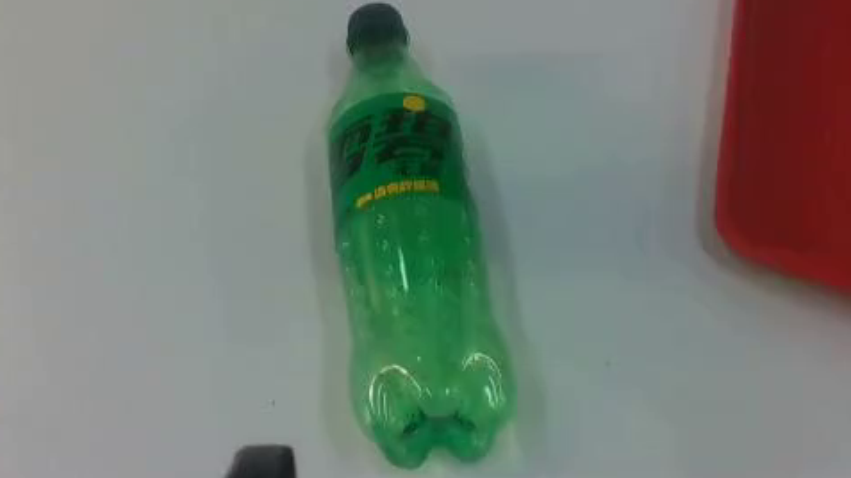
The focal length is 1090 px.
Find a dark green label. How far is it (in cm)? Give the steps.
Location: (398, 150)
Endpoints: (330, 165), (459, 138)
Span in pixels = √((459 − 330)² + (165 − 138)²) = 132 px
Real span ≈ 5.7 cm
Distance = focal length × real span / span in pixels = 1090 × 5.7 / 132 = 47.1 cm
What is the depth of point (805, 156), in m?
0.516
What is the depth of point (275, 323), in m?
0.478
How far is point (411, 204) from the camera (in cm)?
44.2
